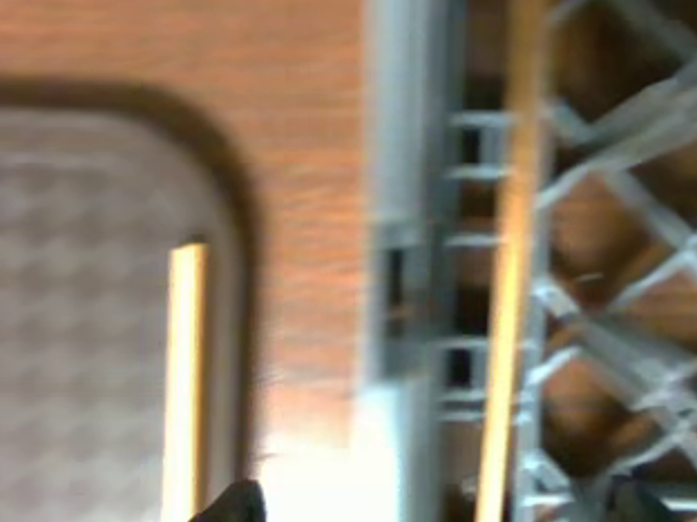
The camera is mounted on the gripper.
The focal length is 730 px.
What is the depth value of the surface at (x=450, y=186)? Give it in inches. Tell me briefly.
From where the picture was taken, the surface at (x=450, y=186) is about 8.5 inches away.
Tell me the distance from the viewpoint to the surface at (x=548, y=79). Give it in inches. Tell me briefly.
Measured from the camera, the surface at (x=548, y=79) is 8.5 inches away.
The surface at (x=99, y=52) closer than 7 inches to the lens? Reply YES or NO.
NO
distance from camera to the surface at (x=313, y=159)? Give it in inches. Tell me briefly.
The estimated depth of the surface at (x=313, y=159) from the camera is 9.2 inches.
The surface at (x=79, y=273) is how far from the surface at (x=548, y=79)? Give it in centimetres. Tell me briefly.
The estimated distance from the surface at (x=79, y=273) to the surface at (x=548, y=79) is 16.1 centimetres.
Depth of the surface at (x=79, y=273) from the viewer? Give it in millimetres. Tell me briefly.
The distance between the lens and the surface at (x=79, y=273) is 245 millimetres.
